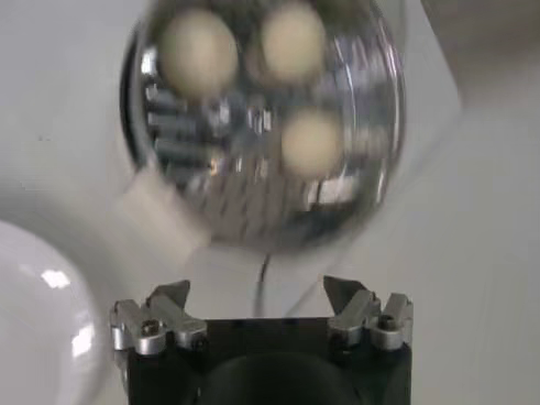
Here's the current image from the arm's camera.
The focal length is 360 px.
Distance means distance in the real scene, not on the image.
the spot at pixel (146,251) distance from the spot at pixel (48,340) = 16 cm
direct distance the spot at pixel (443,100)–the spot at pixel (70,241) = 75 cm
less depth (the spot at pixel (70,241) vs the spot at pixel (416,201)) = The spot at pixel (70,241)
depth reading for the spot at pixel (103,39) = 45 cm
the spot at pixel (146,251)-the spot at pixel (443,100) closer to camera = The spot at pixel (146,251)
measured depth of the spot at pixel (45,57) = 42 cm
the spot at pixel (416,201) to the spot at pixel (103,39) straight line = 62 cm
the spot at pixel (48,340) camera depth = 42 cm
